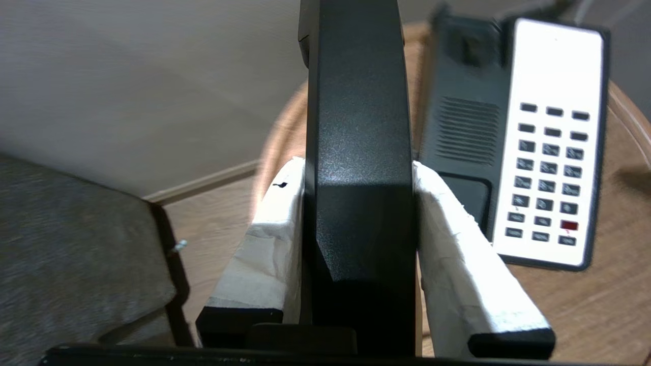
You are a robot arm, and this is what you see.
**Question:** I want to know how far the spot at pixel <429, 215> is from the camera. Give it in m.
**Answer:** ~0.09 m.

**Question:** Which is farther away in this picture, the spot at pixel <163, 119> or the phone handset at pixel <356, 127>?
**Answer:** The spot at pixel <163, 119>.

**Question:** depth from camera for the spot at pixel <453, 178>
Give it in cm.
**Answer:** ~27 cm.

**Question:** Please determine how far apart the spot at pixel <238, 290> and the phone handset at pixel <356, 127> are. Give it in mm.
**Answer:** ~61 mm.

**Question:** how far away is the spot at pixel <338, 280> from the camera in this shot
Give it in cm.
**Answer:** ~9 cm.

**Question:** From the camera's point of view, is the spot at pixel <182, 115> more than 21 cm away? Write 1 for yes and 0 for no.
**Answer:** 1

